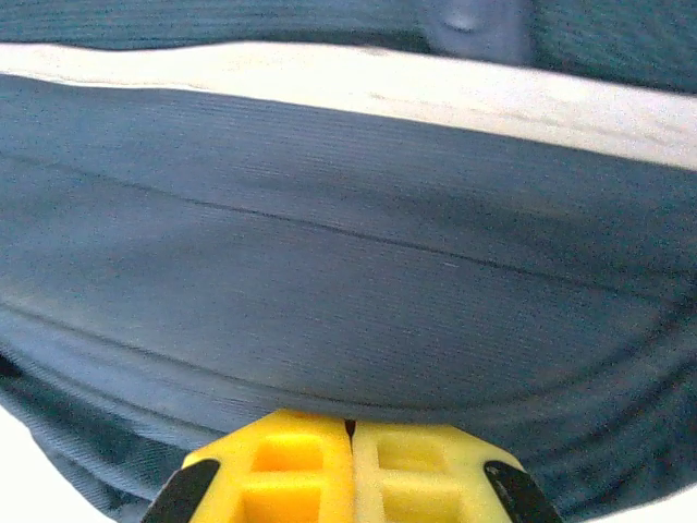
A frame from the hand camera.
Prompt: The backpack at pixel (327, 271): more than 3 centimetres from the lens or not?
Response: yes

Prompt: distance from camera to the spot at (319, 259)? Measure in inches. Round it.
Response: 3

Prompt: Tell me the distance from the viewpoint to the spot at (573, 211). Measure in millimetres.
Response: 74

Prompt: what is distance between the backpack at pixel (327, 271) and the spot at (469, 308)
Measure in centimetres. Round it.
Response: 3

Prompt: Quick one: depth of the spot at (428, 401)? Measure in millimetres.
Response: 74

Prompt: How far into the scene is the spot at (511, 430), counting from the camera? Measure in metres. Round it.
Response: 0.07

